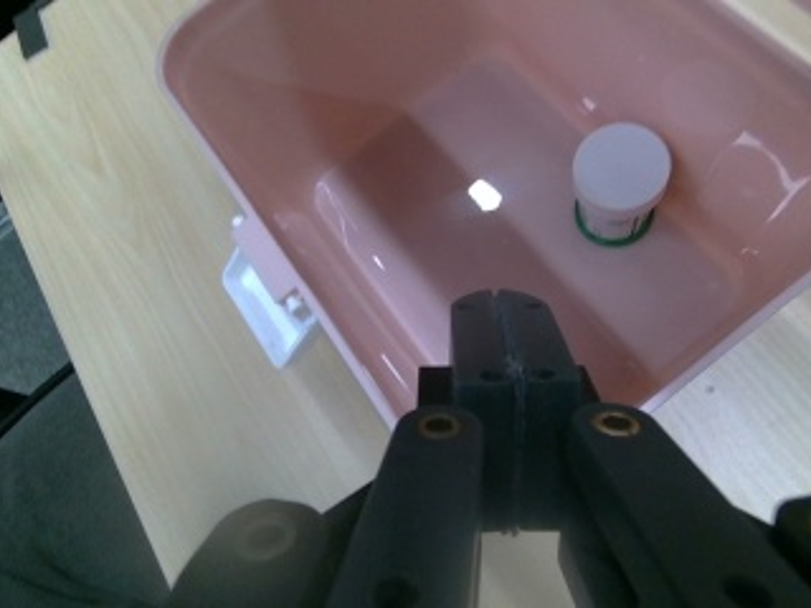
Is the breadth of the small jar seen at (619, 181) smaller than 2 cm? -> no
